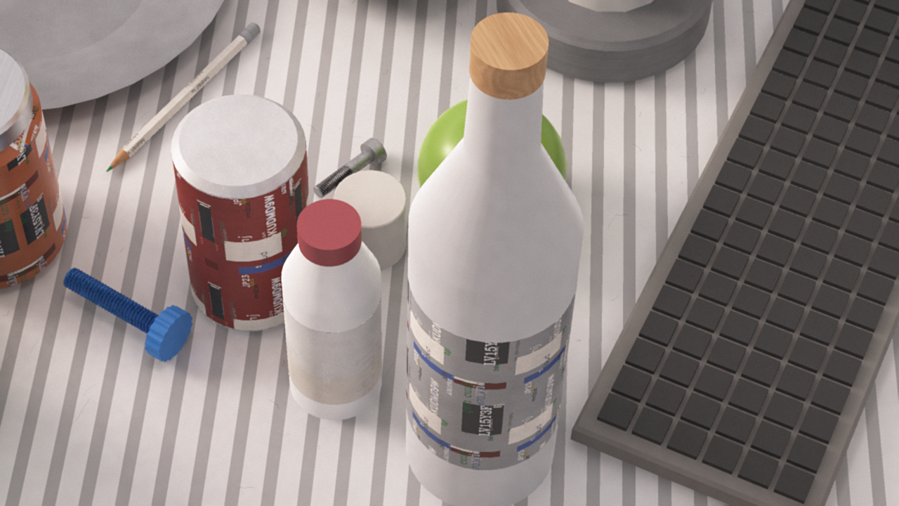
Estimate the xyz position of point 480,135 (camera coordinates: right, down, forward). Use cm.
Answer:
(1.2, -4.7, 75.5)

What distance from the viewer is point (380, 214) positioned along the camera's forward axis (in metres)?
1.005

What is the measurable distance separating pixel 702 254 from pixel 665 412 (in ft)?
0.336

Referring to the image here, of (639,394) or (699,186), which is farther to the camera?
(699,186)

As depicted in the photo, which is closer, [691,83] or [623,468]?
[623,468]

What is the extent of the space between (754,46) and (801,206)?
13.6 centimetres

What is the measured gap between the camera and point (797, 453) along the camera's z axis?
95.1cm

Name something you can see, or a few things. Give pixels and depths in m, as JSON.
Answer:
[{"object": "bottle", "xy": [332, 313], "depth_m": 0.900}]

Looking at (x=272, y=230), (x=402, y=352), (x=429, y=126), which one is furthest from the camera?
(x=429, y=126)

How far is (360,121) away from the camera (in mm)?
1096

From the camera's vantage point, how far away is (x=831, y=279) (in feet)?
3.334

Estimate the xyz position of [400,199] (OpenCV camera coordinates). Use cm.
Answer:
(-2.6, -2.8, 101.1)

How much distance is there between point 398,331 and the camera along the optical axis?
1010mm

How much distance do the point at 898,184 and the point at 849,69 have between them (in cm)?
8.6

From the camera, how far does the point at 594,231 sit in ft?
3.454

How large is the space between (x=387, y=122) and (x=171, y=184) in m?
0.130

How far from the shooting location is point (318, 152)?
1082mm

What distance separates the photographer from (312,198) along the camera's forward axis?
1062 mm
